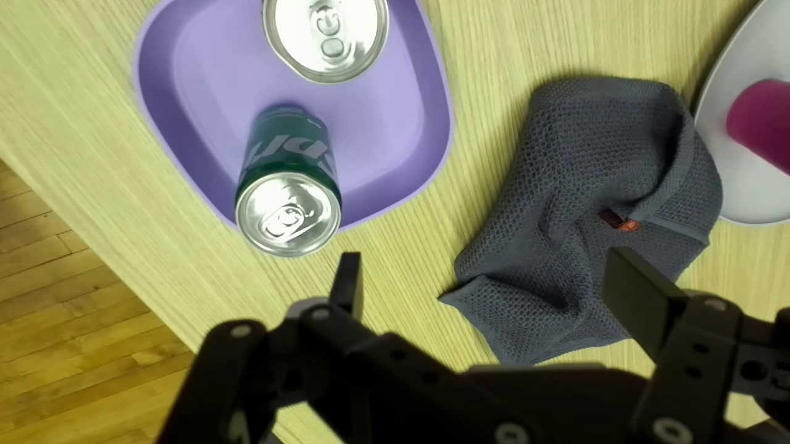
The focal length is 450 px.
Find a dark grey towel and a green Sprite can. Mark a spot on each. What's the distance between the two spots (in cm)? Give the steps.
Dark grey towel: at (613, 155), depth ≈ 36.1 cm
Green Sprite can: at (286, 192), depth ≈ 23.4 cm
Offset across the image ≈ 23.2 cm
Depth offset = 36.1 − 23.4 = 12.7 cm
Distance = √(offset across the image² + depth offset²) = √(23.2² + 12.7²) = 26.4 cm
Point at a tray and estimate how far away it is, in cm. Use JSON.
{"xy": [212, 74], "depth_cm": 30.0}
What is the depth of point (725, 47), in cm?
35.0
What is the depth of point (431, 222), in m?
0.39
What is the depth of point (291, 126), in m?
0.28
